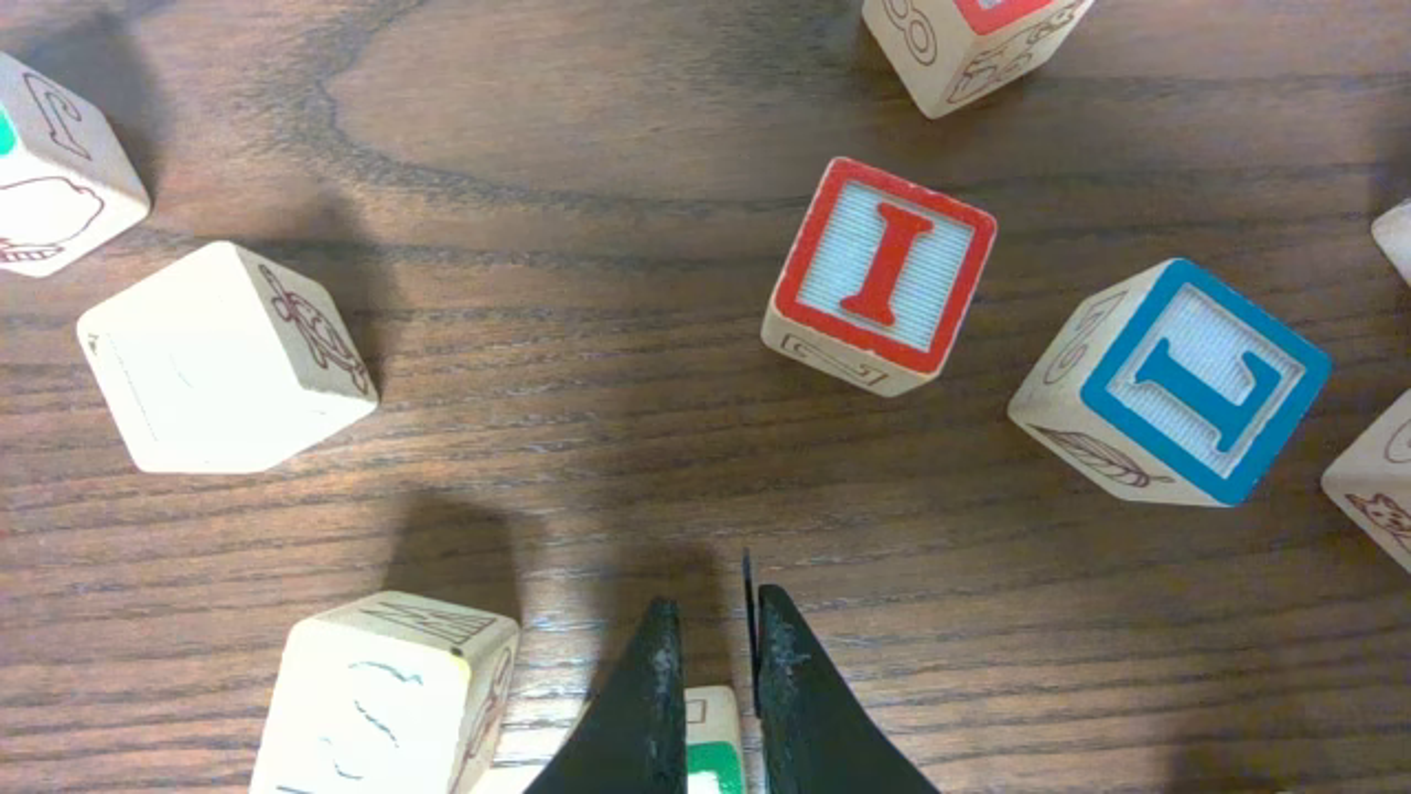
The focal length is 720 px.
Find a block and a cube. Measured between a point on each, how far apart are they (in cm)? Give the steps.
Block: pixel (1173, 384), depth ≈ 11.2 cm
Cube: pixel (217, 349), depth ≈ 11.9 cm
Offset across the image ≈ 15.6 cm
Depth offset = 11.9 - 11.2 = 0.7 cm
Total distance = sqrt(offset across the image^2 + depth offset^2) = sqrt(15.6^2 + 0.7^2) = 15.6 cm
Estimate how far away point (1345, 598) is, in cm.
13.6
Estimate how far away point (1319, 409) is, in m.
0.141
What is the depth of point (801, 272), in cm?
11.7
